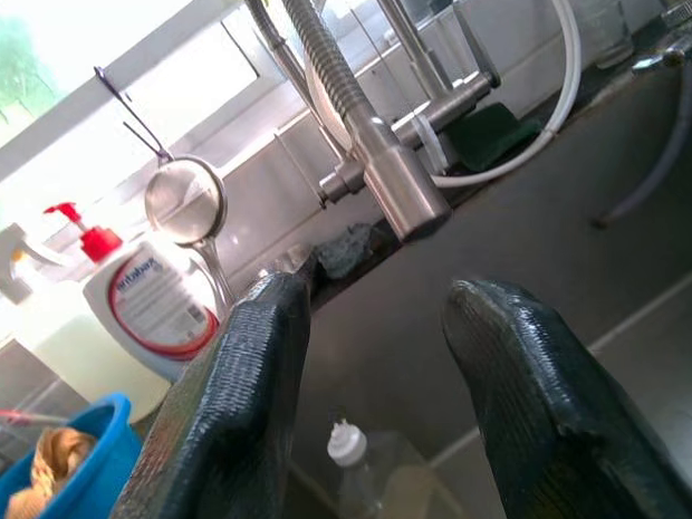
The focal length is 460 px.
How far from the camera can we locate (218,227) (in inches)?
15.59

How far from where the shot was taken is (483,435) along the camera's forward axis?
8.6 cm

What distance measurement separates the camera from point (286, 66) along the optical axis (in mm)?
363

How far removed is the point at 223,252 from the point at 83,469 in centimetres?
21.2

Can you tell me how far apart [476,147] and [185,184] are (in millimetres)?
266

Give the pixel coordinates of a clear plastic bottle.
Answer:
(363, 486)

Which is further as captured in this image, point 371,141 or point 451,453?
point 451,453

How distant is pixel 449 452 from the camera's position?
0.442 meters

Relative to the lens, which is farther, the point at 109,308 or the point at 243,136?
the point at 243,136

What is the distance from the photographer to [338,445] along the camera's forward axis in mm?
325

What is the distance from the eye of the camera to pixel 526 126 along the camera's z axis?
37.7 centimetres

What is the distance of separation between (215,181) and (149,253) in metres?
0.085

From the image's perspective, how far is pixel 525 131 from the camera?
0.374 metres

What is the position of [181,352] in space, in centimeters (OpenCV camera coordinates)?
(-14.2, 7.9, 38.1)

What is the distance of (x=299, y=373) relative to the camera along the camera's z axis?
87mm

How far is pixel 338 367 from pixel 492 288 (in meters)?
0.331

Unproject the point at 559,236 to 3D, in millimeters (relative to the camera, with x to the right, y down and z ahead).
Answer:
(196, -22, 405)
